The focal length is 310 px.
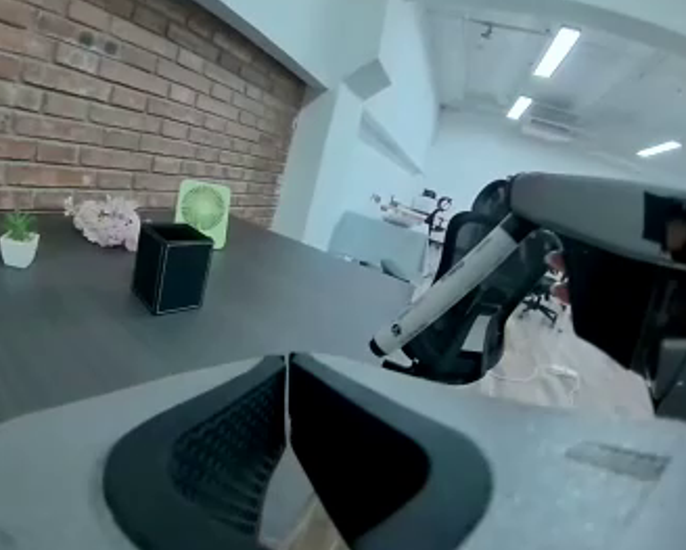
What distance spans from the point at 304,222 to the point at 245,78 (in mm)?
790

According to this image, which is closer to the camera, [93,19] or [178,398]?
[178,398]

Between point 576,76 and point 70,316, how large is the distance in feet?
17.784

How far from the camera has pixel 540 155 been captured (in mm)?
4737

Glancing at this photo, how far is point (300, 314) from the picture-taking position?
591mm

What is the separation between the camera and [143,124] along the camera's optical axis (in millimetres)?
728

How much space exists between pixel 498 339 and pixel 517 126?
4849 mm

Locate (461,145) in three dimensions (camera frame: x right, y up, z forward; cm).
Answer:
(208.8, 213.5, 503.7)

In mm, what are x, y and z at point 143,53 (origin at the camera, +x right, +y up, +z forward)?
(-541, 592, 615)

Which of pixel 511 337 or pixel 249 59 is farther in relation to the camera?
pixel 511 337

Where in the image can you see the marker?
[463,291]

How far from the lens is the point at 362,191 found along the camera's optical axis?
9.238 ft

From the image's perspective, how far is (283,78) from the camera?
1.246 m

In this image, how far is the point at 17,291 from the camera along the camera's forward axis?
0.320m

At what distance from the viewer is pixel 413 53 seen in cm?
270.3

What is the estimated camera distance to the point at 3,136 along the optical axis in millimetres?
400

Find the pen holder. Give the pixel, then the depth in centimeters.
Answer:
[170,264], 41.4 centimeters

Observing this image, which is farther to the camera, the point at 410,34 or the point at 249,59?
the point at 410,34

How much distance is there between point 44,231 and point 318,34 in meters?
1.306
